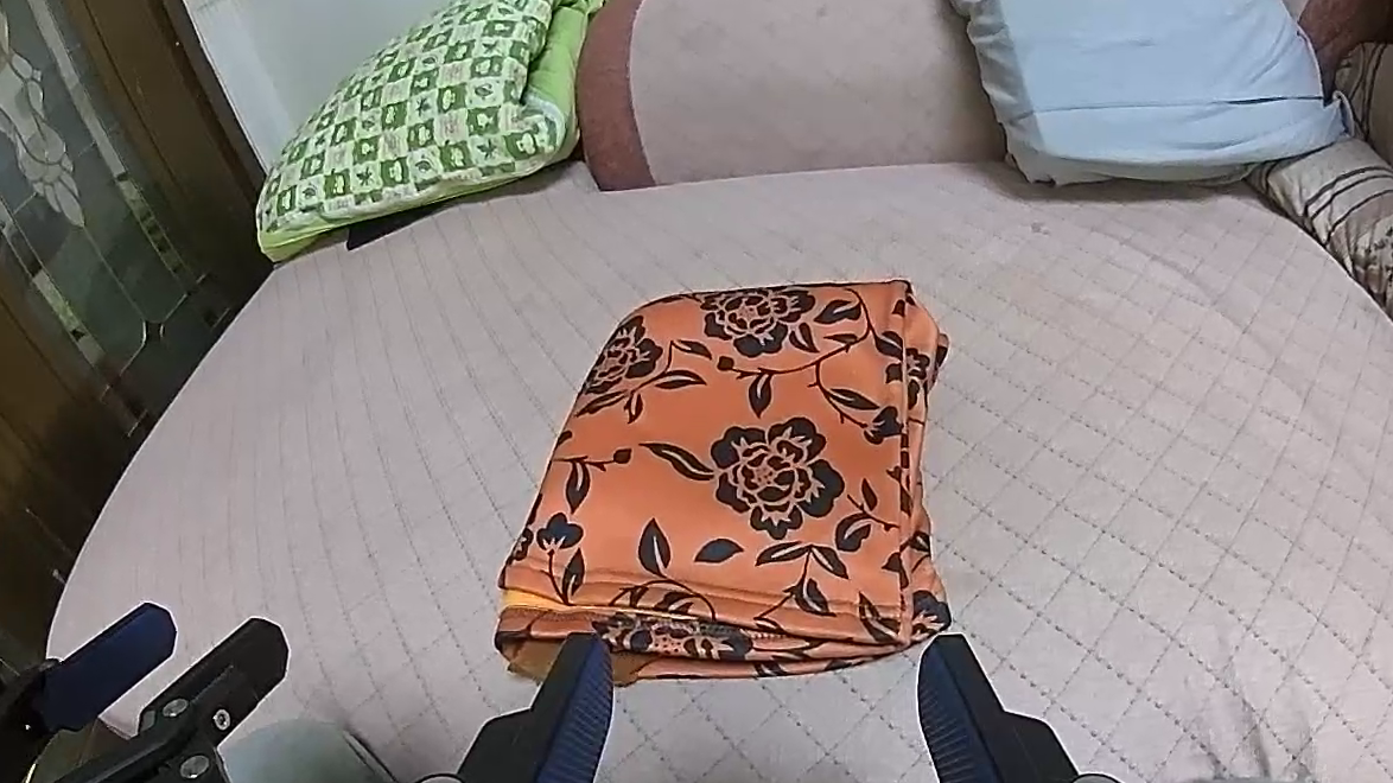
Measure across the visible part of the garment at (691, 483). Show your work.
Real size ~ 21.6 cm
Endpoints: (539, 491), (920, 473)
Size in the image = sqrt((920 - 539)**2 + (491 - 473)**2) = 381 px
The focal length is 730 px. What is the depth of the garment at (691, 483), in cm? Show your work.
Distance = focal length * real size / size in the image = 730 * 21.6 / 381 = 41.4 cm
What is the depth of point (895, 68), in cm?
67.4
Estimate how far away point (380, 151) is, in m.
0.77
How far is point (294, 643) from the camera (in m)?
0.43
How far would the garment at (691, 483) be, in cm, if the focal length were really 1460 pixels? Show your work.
Distance = focal length * real size / size in the image = 1460 * 21.6 / 381 = 82.8 cm
